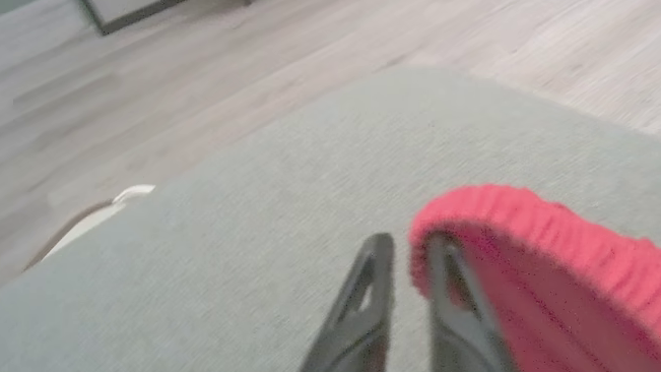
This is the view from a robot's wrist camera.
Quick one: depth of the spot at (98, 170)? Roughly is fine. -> approx. 124 centimetres
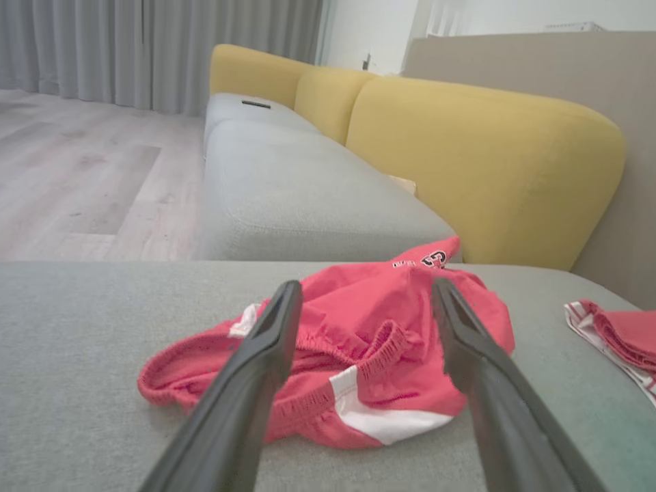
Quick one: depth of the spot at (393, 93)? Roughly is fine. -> approx. 127 centimetres
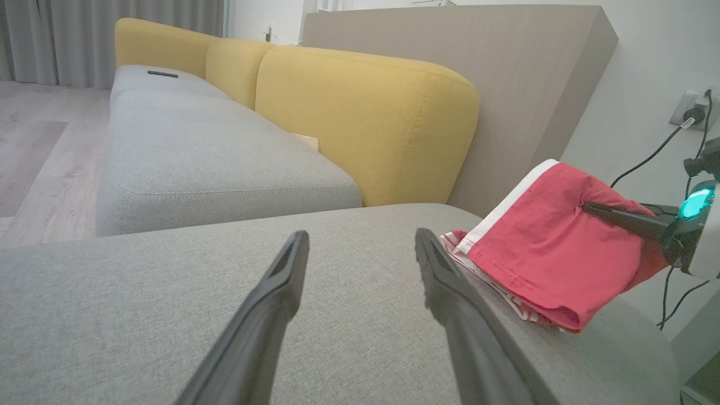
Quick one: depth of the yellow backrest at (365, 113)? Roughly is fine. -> approx. 80 centimetres
